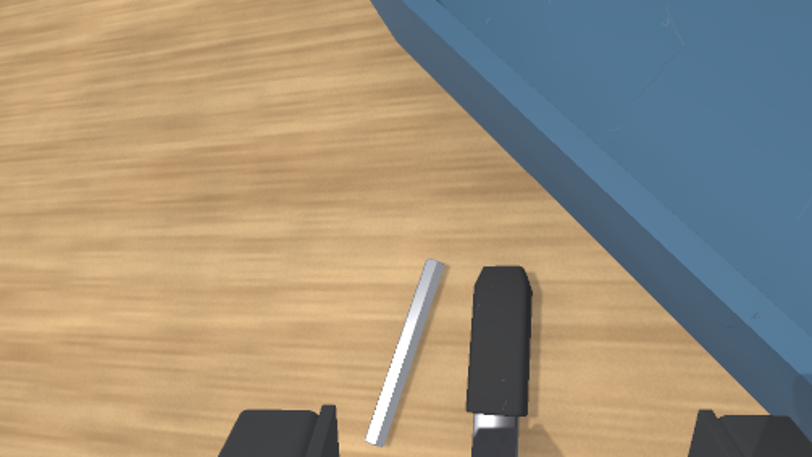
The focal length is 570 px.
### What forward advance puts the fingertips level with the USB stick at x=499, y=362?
about 5cm

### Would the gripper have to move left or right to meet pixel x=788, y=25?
right

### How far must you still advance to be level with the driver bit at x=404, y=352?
about 6cm

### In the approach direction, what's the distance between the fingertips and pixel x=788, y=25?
about 10cm

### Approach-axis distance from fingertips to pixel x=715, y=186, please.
about 7cm

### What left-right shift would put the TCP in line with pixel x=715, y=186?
6cm to the right

